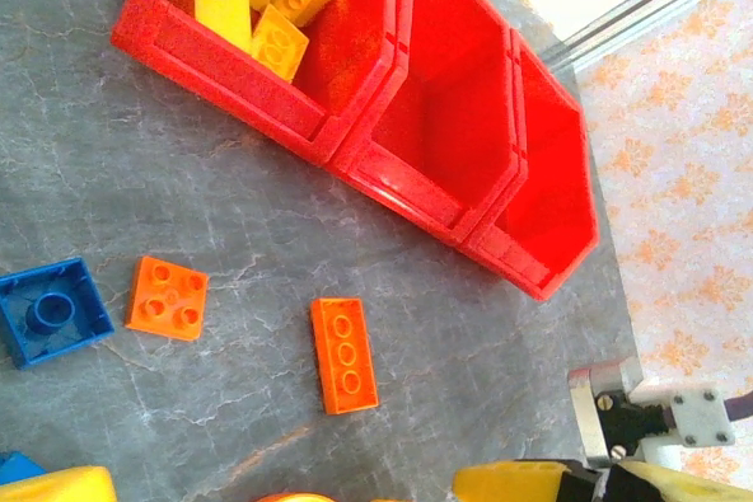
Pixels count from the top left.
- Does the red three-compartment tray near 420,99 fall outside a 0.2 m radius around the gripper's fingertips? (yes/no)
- Yes.
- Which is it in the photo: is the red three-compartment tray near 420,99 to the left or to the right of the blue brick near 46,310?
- Right.
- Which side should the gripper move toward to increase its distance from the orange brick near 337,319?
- Right.
